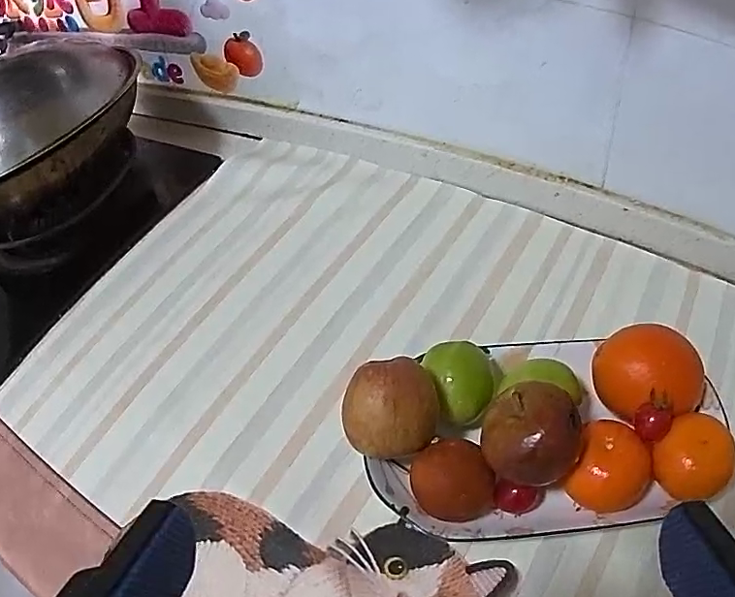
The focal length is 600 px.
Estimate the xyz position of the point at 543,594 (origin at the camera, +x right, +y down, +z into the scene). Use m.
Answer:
(0.116, 0.200, 0.354)

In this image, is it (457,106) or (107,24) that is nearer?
(457,106)

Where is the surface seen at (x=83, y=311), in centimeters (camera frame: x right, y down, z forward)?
(-30.0, 1.0, 57.9)

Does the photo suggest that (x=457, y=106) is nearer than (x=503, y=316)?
No

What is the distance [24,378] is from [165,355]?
16.2cm

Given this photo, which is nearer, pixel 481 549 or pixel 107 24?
pixel 481 549

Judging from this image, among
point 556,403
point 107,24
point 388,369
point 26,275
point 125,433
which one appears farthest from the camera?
point 107,24

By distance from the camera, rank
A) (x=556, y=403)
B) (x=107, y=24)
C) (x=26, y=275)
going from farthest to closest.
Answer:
1. (x=107, y=24)
2. (x=26, y=275)
3. (x=556, y=403)

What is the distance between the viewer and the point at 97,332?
1.824ft

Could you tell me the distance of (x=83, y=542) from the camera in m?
0.41

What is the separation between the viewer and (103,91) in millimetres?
575

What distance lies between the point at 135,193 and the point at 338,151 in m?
0.26

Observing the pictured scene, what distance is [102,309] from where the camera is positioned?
0.58 metres

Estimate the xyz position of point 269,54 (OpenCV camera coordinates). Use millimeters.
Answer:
(-123, -294, 670)

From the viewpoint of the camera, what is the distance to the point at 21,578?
1.278 ft

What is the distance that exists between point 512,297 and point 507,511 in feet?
0.71

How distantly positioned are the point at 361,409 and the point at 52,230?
435 mm

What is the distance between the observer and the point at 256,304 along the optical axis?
55.9 centimetres

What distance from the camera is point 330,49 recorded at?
0.62m

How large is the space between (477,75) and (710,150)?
23.4 centimetres

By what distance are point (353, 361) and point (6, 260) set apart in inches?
18.26

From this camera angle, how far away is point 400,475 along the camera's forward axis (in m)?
0.41

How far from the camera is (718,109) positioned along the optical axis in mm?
432
